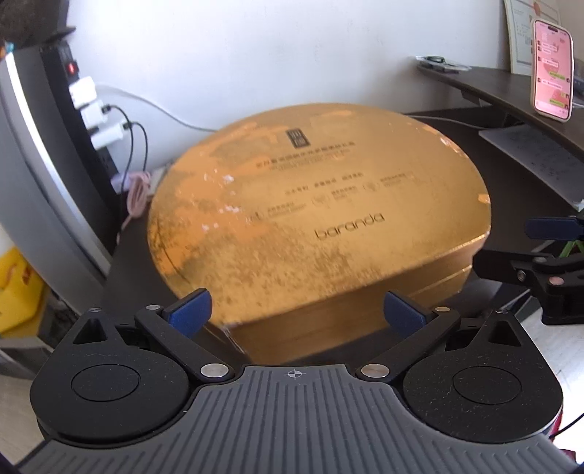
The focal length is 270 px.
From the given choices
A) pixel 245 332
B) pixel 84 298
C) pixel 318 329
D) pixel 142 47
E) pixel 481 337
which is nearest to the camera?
pixel 481 337

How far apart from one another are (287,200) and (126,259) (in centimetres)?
28.8

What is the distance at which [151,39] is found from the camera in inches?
14.38

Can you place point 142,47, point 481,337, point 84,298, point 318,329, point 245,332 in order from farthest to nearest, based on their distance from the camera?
1. point 84,298
2. point 142,47
3. point 318,329
4. point 245,332
5. point 481,337

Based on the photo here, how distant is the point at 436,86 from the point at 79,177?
2.659ft

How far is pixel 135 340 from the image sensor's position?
8.0 cm

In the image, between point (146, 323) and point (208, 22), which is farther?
point (208, 22)

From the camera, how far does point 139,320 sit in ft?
0.259

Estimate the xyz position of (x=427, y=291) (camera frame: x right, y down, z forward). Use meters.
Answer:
(0.110, 0.054, 0.208)

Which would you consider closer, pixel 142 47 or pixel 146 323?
pixel 146 323

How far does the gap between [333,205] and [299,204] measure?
1.12 inches

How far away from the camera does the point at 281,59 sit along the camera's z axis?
462mm

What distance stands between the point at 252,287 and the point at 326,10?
1.729 feet

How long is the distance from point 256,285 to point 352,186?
0.401 ft

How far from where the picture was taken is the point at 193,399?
4.9 centimetres

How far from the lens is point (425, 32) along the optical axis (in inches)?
17.93

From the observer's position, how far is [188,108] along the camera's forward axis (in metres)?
0.481

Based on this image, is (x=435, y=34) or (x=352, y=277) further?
(x=435, y=34)

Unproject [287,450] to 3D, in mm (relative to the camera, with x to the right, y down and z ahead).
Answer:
(-2, 40, 36)

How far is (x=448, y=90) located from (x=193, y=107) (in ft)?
2.028

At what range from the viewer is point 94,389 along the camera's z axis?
1.67 inches

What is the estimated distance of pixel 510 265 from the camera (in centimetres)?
10.9

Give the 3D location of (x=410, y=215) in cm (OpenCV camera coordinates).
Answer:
(9.1, -1.0, 20.7)
